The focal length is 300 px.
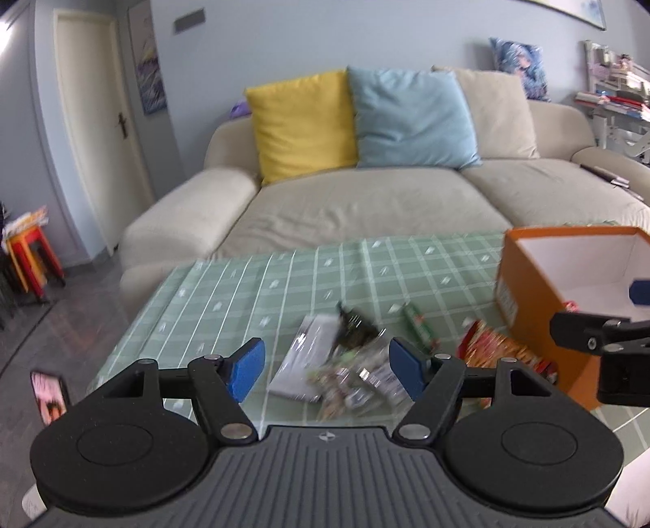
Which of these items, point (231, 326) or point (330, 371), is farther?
point (231, 326)

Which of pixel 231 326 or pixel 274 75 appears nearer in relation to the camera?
pixel 231 326

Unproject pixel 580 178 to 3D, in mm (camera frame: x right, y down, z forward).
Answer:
(876, -321, 736)

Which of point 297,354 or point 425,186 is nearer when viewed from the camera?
point 297,354

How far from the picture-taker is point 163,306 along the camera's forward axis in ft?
1.641

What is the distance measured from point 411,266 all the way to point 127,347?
502 mm

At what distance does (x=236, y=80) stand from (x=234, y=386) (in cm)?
147.7

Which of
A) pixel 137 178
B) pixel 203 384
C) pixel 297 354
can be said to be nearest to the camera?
pixel 203 384

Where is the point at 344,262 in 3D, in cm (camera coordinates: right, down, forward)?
(3.0, -1.5, 54.0)

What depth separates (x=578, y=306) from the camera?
335 mm

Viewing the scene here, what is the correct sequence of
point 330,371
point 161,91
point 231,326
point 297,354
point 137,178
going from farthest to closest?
point 137,178 > point 161,91 > point 231,326 > point 297,354 > point 330,371

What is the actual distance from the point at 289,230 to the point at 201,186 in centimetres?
45.5

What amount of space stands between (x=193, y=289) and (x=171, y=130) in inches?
89.24

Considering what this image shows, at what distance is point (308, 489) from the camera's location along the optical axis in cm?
4.4

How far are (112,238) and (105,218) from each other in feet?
0.558

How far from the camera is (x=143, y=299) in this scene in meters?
0.662

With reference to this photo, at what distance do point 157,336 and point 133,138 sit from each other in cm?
260.7

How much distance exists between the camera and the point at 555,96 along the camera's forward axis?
1.067 meters

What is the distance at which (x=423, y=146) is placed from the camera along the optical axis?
92.3 centimetres

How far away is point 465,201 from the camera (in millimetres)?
694

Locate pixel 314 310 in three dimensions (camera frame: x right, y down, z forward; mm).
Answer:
(-19, 58, 441)

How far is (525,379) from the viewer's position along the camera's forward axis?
0.250ft

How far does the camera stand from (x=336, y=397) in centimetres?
27.4
